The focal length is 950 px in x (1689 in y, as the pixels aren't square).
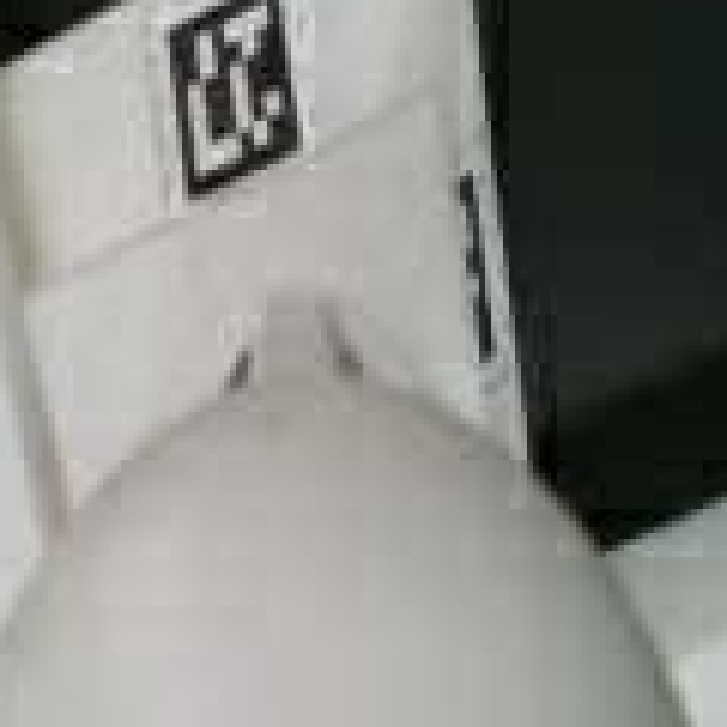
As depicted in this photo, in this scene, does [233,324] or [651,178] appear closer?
[233,324]

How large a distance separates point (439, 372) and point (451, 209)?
0.012m

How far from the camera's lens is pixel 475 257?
17.9cm

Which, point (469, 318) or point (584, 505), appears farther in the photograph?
point (584, 505)

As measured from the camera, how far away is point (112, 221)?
17.1cm

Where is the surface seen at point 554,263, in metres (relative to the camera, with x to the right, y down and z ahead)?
(0.037, -0.011, 0.195)

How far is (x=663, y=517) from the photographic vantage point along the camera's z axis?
205mm

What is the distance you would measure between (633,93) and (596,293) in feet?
0.074

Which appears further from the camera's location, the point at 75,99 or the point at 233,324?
the point at 75,99

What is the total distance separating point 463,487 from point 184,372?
6.7 centimetres

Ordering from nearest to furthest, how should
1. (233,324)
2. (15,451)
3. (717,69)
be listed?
(233,324), (15,451), (717,69)

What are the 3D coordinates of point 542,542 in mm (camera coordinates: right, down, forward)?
(12, 7, 64)

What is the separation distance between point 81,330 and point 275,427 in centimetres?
7.2

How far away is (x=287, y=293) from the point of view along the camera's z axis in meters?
0.121

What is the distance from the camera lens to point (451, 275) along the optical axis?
0.127 metres

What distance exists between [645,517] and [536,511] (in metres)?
0.147

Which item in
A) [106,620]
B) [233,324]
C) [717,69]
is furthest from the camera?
[717,69]

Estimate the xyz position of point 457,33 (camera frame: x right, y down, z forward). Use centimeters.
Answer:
(1.7, -3.3, 17.5)

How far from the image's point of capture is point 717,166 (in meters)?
0.195

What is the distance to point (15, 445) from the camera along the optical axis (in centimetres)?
15.8

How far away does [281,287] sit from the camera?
12.4 cm

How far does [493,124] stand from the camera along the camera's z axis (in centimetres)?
18.9
